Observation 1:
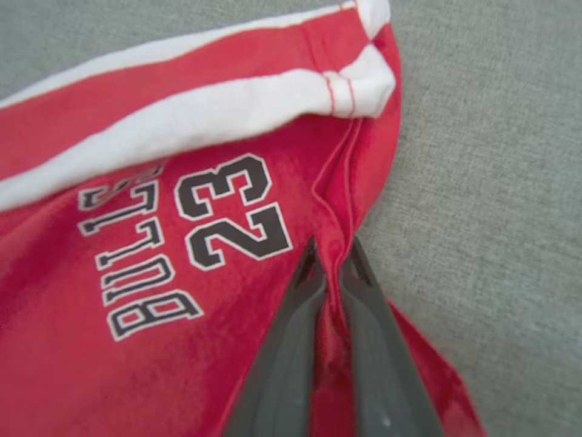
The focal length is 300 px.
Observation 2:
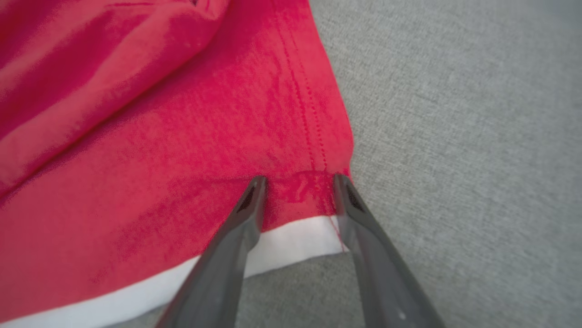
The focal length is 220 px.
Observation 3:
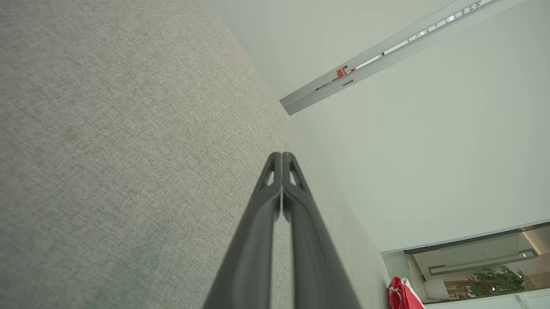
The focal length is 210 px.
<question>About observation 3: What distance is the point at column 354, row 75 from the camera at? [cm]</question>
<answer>Roughly 66 centimetres from the viewpoint.</answer>
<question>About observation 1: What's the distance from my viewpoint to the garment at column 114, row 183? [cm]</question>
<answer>10 centimetres, roughly.</answer>
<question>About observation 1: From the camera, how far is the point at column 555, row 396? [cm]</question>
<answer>8 centimetres.</answer>
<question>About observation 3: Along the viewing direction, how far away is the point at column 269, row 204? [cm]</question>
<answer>About 7 centimetres from the camera.</answer>
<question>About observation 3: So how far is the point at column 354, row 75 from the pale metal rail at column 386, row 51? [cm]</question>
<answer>It comes to 11 centimetres.</answer>
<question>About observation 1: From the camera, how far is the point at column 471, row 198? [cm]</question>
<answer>Around 9 centimetres.</answer>
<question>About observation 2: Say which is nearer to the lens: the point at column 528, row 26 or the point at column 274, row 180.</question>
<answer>The point at column 274, row 180 is closest.</answer>
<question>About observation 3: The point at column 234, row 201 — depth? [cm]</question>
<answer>Depth: 21 centimetres.</answer>
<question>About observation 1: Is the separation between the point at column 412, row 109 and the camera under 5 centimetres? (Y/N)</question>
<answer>N.</answer>
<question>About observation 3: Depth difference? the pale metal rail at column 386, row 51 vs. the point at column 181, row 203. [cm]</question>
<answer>I'd say 44 centimetres.</answer>
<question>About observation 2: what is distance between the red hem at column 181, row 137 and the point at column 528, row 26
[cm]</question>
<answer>Estimated: 20 centimetres.</answer>
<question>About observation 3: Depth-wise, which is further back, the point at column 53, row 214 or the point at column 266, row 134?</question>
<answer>The farther one is the point at column 266, row 134.</answer>
